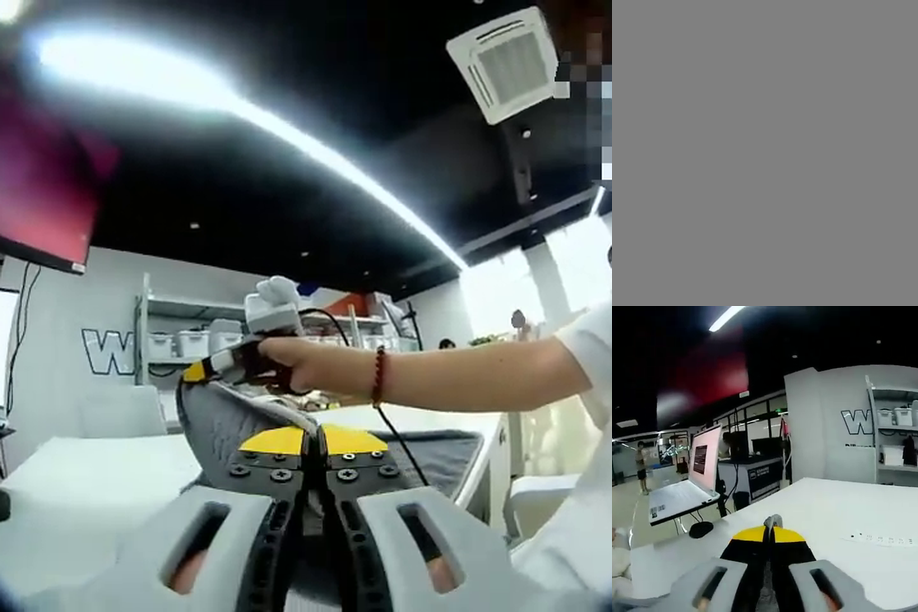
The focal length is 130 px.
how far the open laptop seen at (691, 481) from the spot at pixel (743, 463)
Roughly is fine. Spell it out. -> One hundred fifty-eight centimetres.
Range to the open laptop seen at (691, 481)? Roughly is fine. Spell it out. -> Fifty-nine centimetres.
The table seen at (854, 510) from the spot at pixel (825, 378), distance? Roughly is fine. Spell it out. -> Two hundred sixty-two centimetres.
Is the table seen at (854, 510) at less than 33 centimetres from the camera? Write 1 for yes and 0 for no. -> 0
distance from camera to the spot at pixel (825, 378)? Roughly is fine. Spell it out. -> Two hundred thirteen centimetres.
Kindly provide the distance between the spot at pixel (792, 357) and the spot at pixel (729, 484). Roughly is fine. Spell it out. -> Two hundred sixty-eight centimetres.
